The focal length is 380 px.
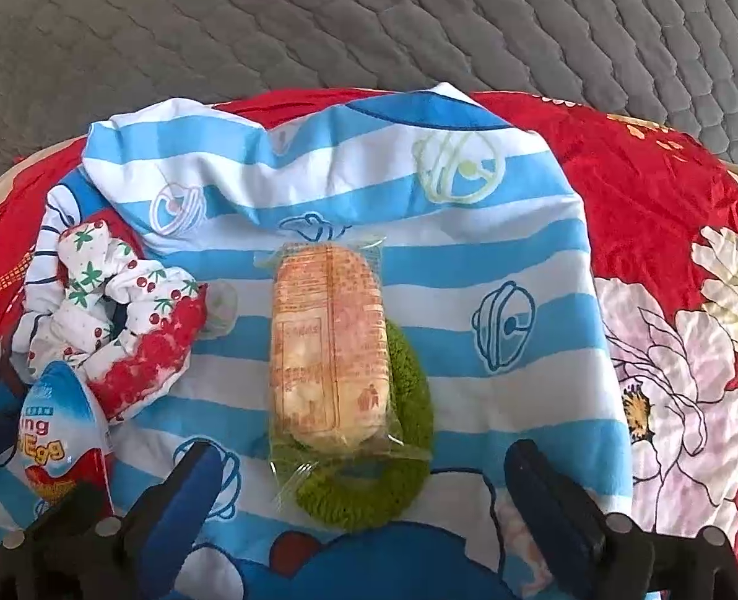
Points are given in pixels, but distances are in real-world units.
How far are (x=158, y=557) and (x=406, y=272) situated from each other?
156mm

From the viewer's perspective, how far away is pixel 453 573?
10.5 centimetres

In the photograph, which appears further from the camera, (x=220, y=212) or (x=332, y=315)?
(x=220, y=212)

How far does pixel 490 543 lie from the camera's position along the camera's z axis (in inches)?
4.22

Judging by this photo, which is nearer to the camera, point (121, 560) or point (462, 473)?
point (121, 560)

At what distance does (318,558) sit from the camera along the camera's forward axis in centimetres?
11.7

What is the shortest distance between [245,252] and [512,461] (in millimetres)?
182

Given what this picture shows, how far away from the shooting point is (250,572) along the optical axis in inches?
4.53

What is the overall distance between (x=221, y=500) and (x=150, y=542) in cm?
7.9

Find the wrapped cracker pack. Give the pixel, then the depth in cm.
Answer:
[330, 347], 13.1 cm

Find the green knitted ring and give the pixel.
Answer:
(370, 489)

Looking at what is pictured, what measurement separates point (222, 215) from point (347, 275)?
112mm

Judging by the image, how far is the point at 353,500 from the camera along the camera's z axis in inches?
4.91

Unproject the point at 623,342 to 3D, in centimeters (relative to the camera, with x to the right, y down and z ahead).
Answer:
(12.7, 1.8, 15.9)

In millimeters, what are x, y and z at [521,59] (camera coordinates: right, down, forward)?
(172, -280, 348)

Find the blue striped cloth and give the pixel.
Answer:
[370, 204]

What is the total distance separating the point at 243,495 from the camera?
0.137 metres

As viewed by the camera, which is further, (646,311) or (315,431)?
(646,311)

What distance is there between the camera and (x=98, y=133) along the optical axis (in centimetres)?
16.8

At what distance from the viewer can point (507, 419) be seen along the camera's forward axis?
0.127m
